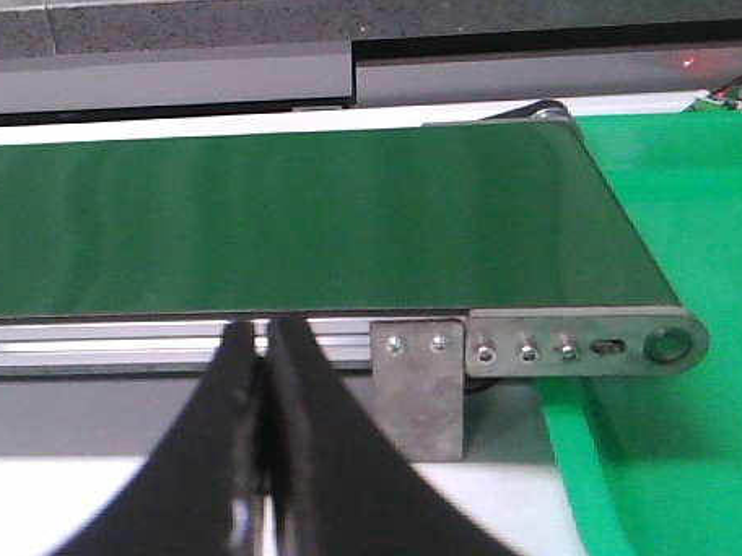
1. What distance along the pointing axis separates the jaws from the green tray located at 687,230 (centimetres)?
approximately 29.1cm
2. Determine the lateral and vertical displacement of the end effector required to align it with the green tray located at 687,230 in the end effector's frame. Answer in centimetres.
22.9cm right, 11.6cm down
